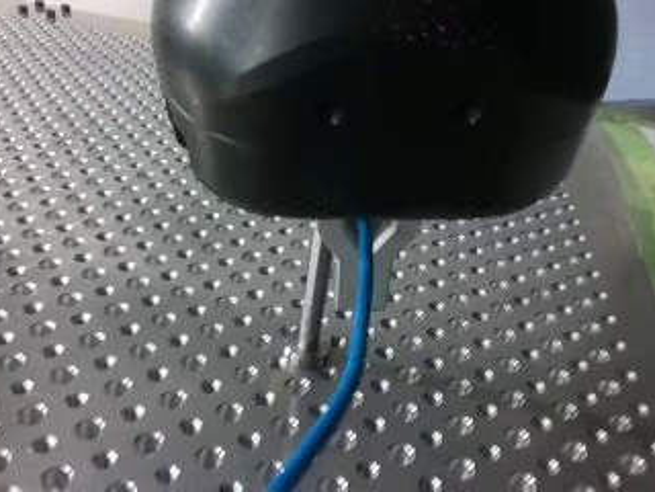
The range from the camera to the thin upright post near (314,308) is 23 centimetres.
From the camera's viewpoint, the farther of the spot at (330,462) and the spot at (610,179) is the spot at (610,179).
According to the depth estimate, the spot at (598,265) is 34 centimetres from the camera.
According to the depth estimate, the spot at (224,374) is 23 centimetres from the camera.
